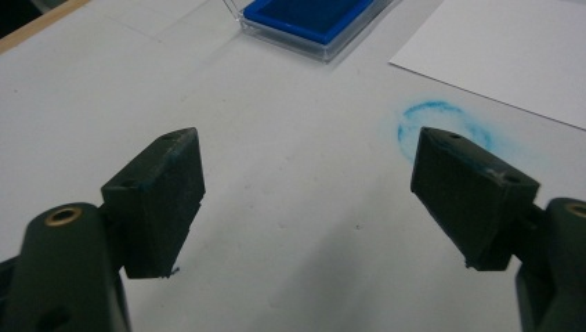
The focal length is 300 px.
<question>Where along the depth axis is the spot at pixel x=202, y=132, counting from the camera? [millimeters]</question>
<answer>approx. 192 mm</answer>
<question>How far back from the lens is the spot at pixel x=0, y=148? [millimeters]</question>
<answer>approx. 218 mm</answer>
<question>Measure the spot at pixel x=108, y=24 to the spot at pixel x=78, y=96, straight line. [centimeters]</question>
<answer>approx. 10.5 cm</answer>
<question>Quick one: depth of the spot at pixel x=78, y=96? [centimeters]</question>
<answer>approx. 23.9 cm</answer>
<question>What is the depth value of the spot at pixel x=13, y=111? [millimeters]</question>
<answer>approx. 242 mm</answer>
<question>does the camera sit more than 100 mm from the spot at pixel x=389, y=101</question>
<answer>yes</answer>
